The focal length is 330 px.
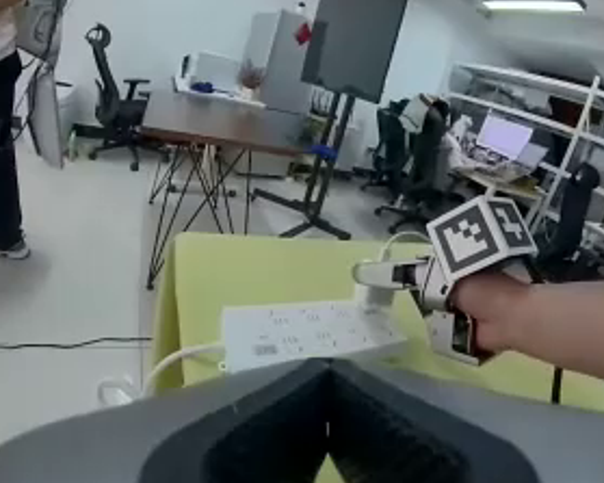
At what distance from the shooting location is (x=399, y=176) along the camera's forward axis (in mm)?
3001

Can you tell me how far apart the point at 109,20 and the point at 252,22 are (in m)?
1.306

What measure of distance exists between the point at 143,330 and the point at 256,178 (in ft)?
6.666

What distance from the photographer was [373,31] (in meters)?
1.367

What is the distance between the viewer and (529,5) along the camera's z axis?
89.90 inches

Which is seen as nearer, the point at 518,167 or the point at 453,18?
the point at 518,167

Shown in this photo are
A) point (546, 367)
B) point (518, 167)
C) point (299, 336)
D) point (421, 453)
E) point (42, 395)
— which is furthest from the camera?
point (518, 167)

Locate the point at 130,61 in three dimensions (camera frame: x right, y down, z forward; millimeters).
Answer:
(-1567, -1581, 2517)

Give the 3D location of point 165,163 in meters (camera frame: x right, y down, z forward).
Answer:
(-1.208, -0.670, 2.727)

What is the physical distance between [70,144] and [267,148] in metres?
1.996

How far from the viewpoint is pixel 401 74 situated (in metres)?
3.489

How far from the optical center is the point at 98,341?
1.122 metres

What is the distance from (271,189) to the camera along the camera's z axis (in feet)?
9.505

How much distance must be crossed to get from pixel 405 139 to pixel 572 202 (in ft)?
5.254

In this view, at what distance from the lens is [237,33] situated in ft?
8.957

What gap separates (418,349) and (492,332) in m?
0.152

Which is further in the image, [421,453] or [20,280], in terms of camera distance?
[20,280]

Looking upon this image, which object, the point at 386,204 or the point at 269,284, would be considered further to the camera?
the point at 386,204

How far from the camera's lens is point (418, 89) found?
12.093 ft

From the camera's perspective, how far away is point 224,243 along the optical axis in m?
0.533

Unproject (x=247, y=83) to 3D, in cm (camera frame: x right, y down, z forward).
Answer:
(-39.1, -110.1, 211.9)

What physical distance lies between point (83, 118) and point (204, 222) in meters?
1.809

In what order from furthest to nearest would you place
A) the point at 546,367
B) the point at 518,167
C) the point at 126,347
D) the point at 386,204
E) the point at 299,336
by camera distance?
the point at 386,204, the point at 518,167, the point at 126,347, the point at 546,367, the point at 299,336
